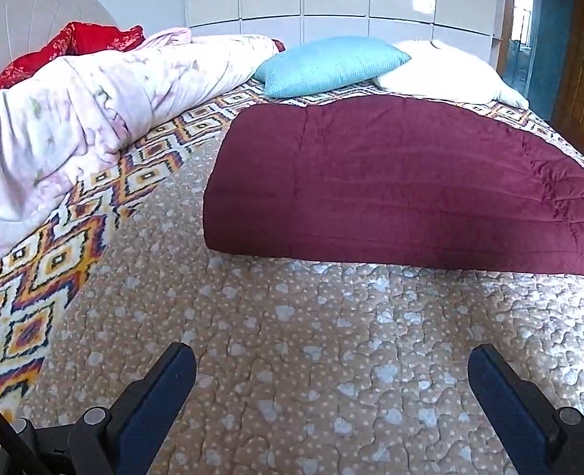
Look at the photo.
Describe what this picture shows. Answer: A folded maroon cloth lies on a speckled surface with a colorful diamond-patterned spread around it, with pillows and a pale floral bundle behind and two dark gripper fingers in front.
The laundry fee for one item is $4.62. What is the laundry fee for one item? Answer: The laundry fee for one item is $4.62.
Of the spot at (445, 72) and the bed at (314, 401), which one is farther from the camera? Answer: spot at (445, 72)
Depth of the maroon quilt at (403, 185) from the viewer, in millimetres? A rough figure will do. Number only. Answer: 316
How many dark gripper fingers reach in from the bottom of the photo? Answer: Two dark gripper fingers reach in from the bottom.
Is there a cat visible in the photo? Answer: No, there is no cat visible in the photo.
